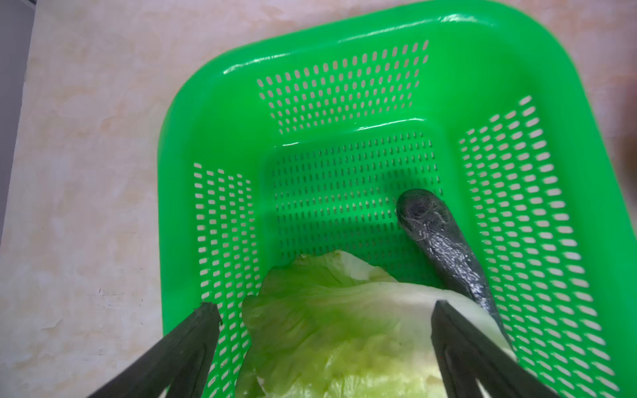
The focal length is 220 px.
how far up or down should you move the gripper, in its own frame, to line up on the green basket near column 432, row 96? Up by 6.8 cm.
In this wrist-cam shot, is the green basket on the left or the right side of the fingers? Right.
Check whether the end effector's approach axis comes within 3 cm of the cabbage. Nope.
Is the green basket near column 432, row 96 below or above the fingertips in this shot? Above.
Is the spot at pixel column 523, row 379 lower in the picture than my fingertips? Yep.
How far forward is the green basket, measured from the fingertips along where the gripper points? 15.4 cm.
